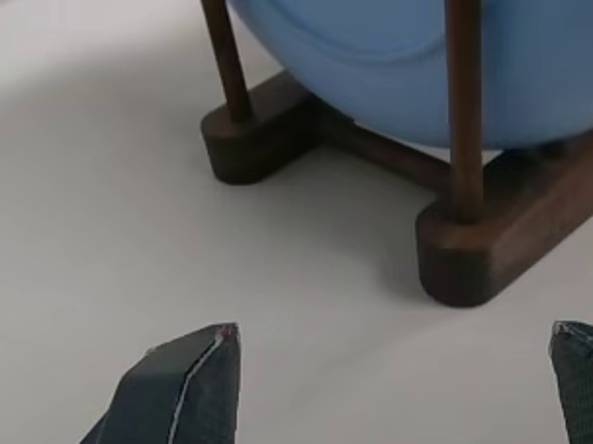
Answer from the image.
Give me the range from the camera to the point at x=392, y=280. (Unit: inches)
Somewhere near 8.6 inches.

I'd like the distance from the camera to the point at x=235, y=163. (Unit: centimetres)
It's roughly 26.5 centimetres from the lens.

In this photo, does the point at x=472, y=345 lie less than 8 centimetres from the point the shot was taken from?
nope

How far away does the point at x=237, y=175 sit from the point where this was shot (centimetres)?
About 26.7 centimetres.

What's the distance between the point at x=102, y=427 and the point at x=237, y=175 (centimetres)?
That's roughly 19.9 centimetres.

